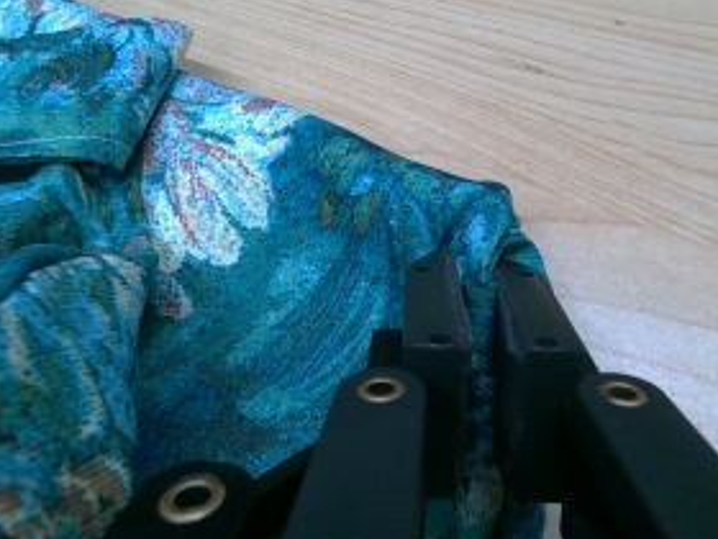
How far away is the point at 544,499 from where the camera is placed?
0.072 metres

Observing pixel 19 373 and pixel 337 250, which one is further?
pixel 337 250

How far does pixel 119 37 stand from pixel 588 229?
12.2cm

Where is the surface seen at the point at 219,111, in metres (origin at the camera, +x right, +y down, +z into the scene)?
(-0.031, -0.036, 0.130)

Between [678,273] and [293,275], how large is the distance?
82 mm

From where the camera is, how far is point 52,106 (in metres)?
0.118

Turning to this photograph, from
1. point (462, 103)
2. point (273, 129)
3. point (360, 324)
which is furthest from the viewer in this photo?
point (462, 103)

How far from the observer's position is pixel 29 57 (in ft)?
0.439

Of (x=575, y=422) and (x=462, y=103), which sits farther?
(x=462, y=103)

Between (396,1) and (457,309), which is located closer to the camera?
(457,309)

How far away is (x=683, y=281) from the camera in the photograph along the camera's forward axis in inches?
4.44

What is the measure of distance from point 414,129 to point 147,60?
0.067m

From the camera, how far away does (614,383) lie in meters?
0.065

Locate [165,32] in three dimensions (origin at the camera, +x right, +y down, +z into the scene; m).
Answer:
(-0.049, -0.061, 0.147)

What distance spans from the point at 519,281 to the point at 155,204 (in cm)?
7.9

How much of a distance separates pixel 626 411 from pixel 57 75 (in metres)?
0.130

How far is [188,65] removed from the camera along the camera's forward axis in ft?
0.579

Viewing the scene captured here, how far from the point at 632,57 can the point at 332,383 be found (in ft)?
0.422

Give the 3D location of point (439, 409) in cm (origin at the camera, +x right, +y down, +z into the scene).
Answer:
(1.1, 1.8, 7.2)

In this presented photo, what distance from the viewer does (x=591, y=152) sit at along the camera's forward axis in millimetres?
135

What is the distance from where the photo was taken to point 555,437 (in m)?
0.070

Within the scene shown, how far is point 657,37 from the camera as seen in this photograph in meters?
0.154

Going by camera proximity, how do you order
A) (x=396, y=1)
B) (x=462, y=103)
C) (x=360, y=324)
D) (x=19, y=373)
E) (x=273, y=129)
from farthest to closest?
(x=396, y=1) → (x=462, y=103) → (x=273, y=129) → (x=360, y=324) → (x=19, y=373)
